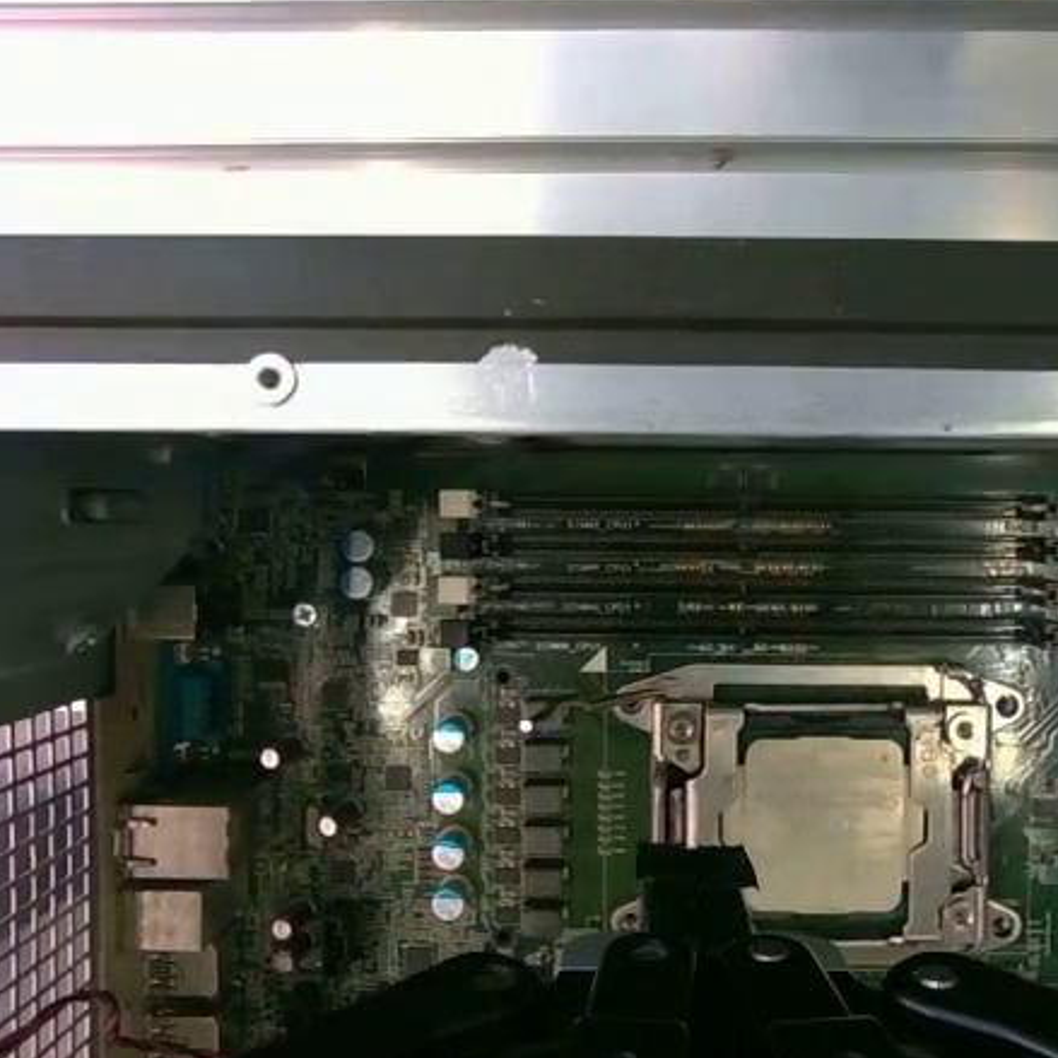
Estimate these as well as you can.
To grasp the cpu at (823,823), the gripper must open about 0.047 m.
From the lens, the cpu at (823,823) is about 0.235 m away.
